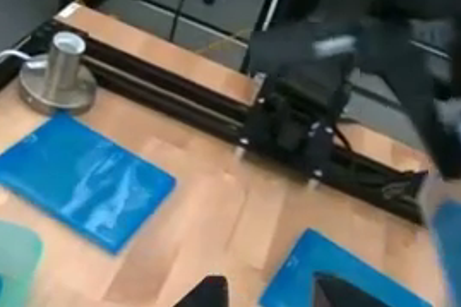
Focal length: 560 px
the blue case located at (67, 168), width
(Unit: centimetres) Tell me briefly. Maybe 17.5 centimeters.
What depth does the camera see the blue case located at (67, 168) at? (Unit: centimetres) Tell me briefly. Approximately 64.8 centimeters.
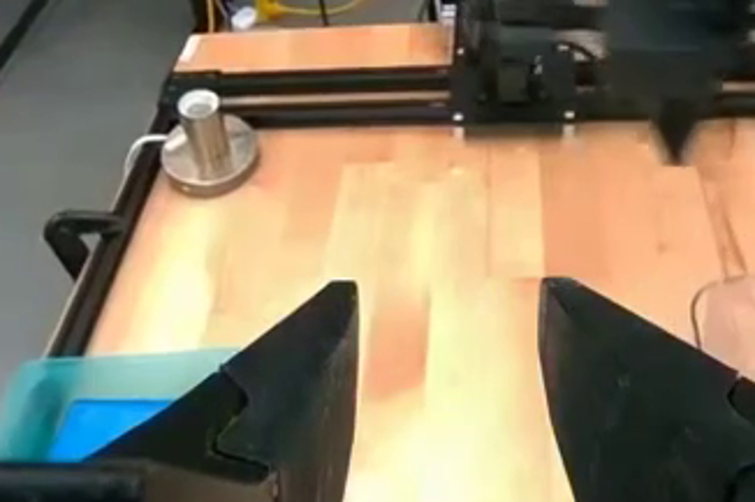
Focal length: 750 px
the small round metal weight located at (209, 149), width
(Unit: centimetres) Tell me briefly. Maybe 9.9 centimeters.
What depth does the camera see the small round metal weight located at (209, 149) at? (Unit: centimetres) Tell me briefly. Approximately 74.7 centimeters.
